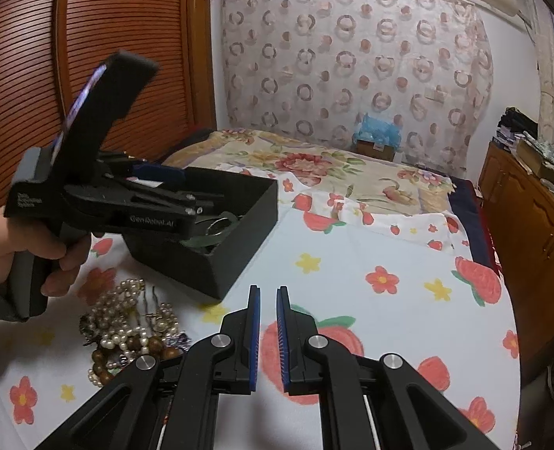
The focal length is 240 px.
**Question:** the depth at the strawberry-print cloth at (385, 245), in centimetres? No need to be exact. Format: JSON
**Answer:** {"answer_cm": 26}

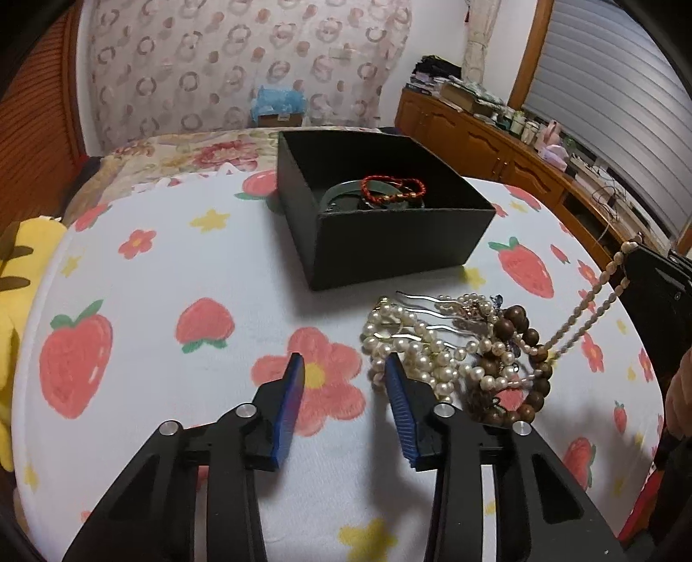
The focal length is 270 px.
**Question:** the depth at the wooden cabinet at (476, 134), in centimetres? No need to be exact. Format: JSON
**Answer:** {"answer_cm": 124}

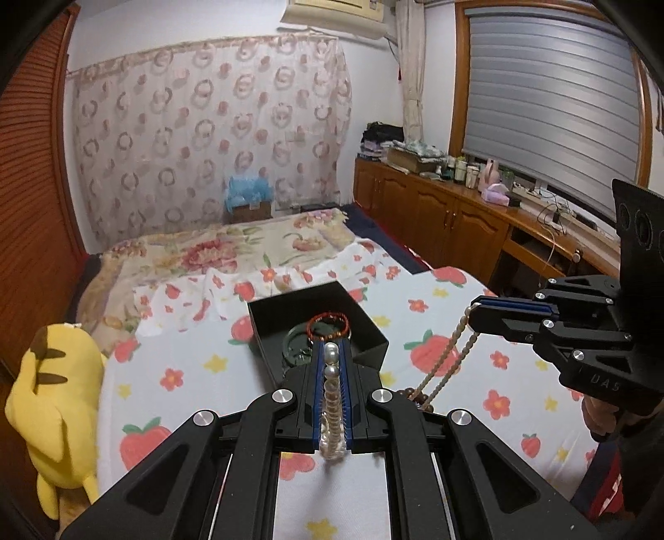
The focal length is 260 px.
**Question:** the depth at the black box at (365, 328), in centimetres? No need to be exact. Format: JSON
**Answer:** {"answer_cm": 31}

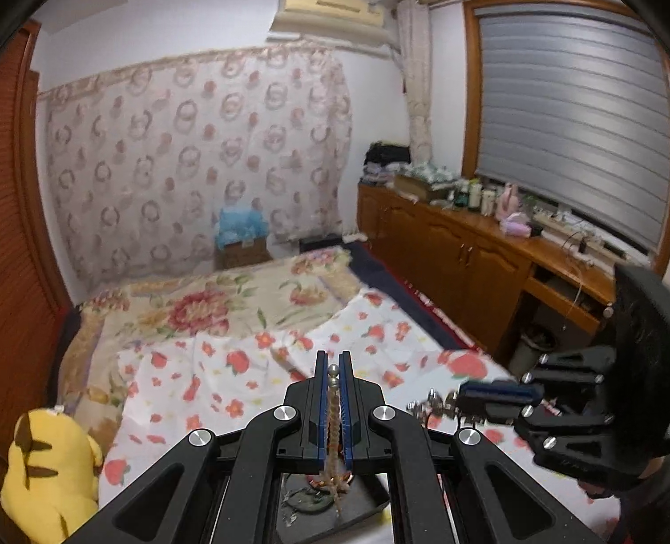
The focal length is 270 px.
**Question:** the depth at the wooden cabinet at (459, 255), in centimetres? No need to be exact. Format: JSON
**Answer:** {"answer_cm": 144}

